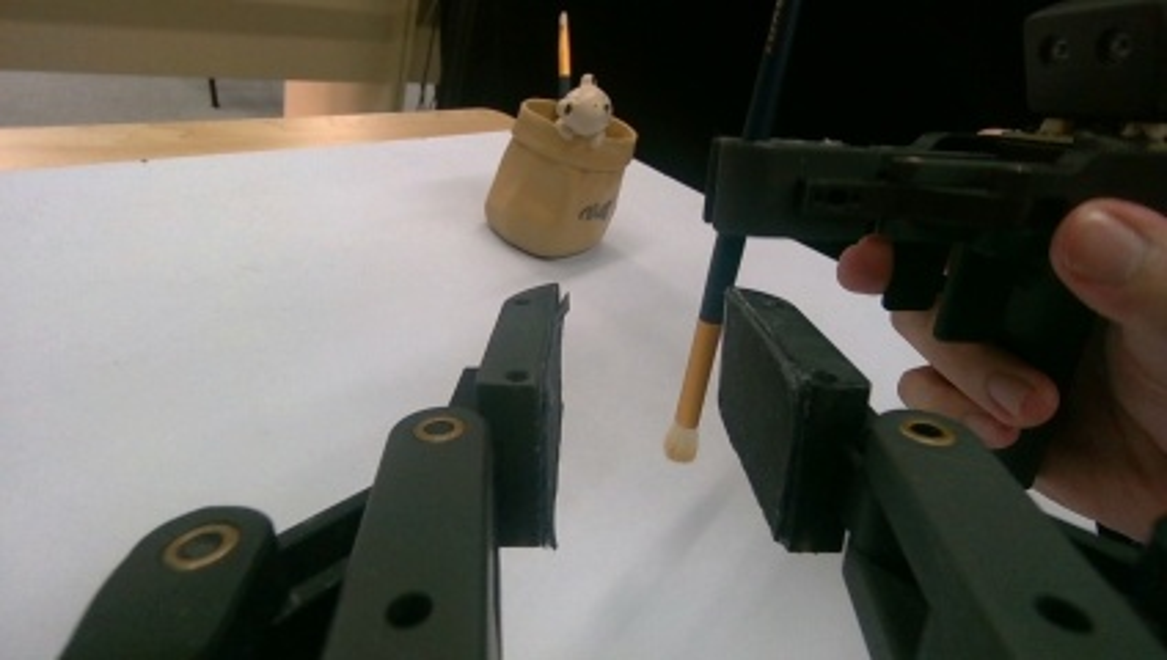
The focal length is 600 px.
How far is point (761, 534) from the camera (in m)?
0.233
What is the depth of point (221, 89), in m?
2.241
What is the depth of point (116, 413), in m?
0.193
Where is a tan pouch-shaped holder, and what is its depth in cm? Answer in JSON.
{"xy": [551, 196], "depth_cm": 34.5}
